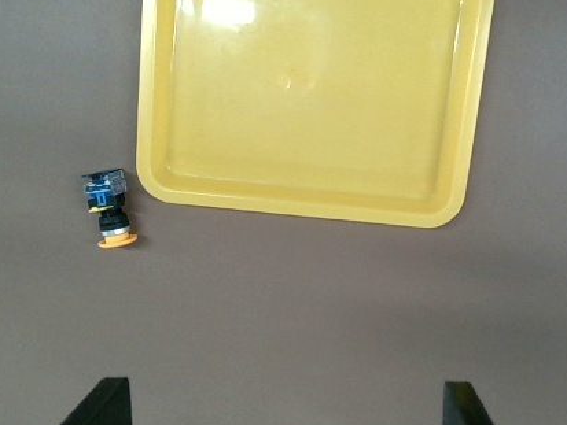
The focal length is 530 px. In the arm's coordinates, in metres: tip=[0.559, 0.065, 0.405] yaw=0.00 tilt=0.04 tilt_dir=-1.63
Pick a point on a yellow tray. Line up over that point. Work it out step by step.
Yellow tray: at (312, 76)
Spot straight below the gripper: (314, 199)
Gap right in the image ≈ 0.000 m
Gap up in the image ≈ 0.126 m
Image right, in the arm's axes = (cos(yaw), sin(yaw)) = (cos(0.00), sin(0.00)) = (1.000, 0.000)
Image up, in the arm's axes = (-sin(yaw), cos(yaw)) = (0.000, 1.000)
Move = gap right × image right + gap up × image up = 0.000 × (1.000, 0.000) + 0.126 × (0.000, 1.000) = (0.000, 0.126) m
New position = tip + move = (0.559, 0.065) + (0.000, 0.126) = (0.559, 0.191) m
Length of the move = √(0.000² + 0.126²) = 0.126 m
Lined up to begin with (within 0.02 m)? 0.126 ≥ 0.02, so no
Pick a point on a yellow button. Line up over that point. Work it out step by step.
Yellow button: at (109, 207)
Spot straight below the gripper: (314, 199)
Gap right in the image ≈ -0.208 m
Gap up in the image ≈ -0.004 m
Image right, in the arm's axes = (cos(yaw), sin(yaw)) = (cos(0.00), sin(0.00)) = (1.000, 0.000)
Image up, in the arm's axes = (-sin(yaw), cos(yaw)) = (0.000, 1.000)
Move = gap right × image right + gap up × image up = -0.208 × (1.000, 0.000) + (-0.004) × (0.000, 1.000) = (-0.208, -0.004) m
New position = tip + move = (0.559, 0.065) + (-0.208, -0.004) = (0.351, 0.061) m
Length of the move = √((-0.208)² + (-0.004)²) = 0.208 m
Lined up to begin with (within 0.02 m)? 0.208 ≥ 0.02, so no
